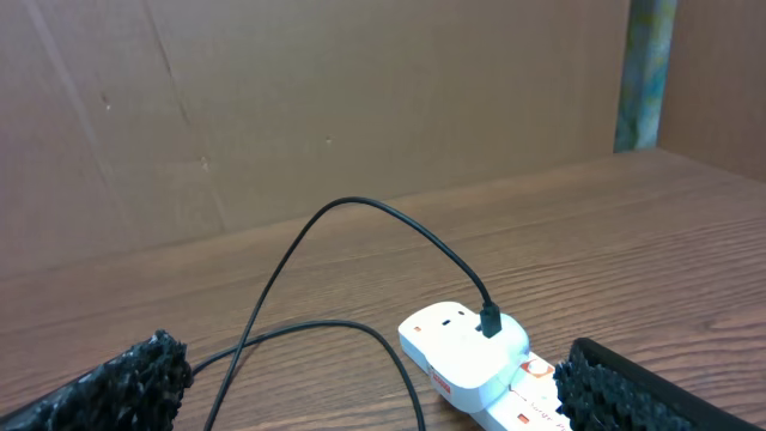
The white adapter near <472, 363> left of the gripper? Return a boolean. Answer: false
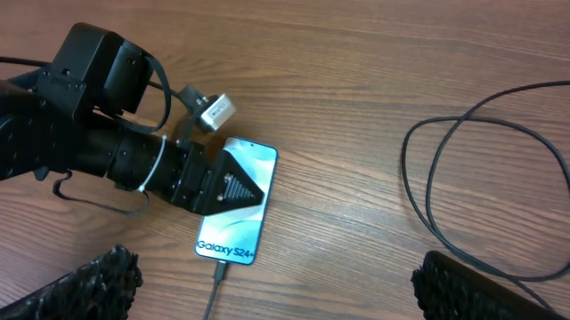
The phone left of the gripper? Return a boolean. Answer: true
